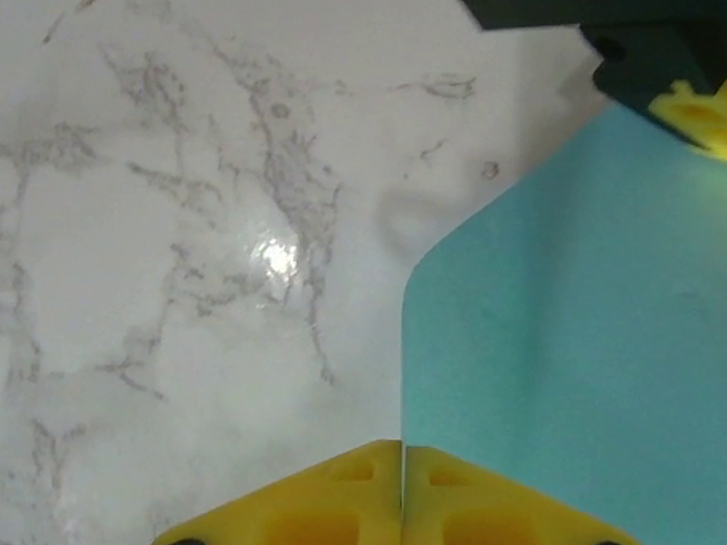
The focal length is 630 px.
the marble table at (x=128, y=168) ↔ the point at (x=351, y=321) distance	7.4 cm
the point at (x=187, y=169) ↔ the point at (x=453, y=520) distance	11.8 cm
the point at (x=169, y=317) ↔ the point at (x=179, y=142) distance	4.8 cm
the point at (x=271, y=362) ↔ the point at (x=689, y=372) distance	8.6 cm
